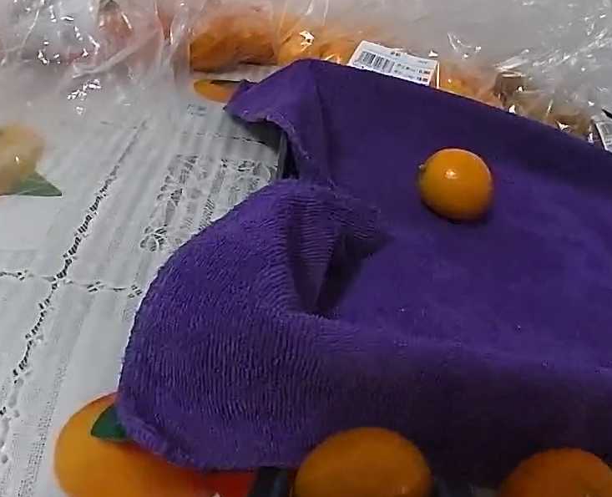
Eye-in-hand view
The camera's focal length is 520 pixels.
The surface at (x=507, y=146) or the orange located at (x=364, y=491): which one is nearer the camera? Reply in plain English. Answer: In the comparison between the surface at (x=507, y=146) and the orange located at (x=364, y=491), the closer to the camera is the orange located at (x=364, y=491).
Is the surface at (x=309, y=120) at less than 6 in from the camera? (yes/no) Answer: No
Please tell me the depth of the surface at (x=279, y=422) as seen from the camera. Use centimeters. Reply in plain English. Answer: From the viewpoint of this photo, the surface at (x=279, y=422) is 12.5 cm away.
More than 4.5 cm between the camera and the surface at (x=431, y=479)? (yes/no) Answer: Yes
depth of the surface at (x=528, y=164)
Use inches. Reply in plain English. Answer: From the viewpoint of this photo, the surface at (x=528, y=164) is 11.7 in away.
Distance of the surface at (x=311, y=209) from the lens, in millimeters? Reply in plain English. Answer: Along the camera's viewing axis, the surface at (x=311, y=209) is 164 mm out.
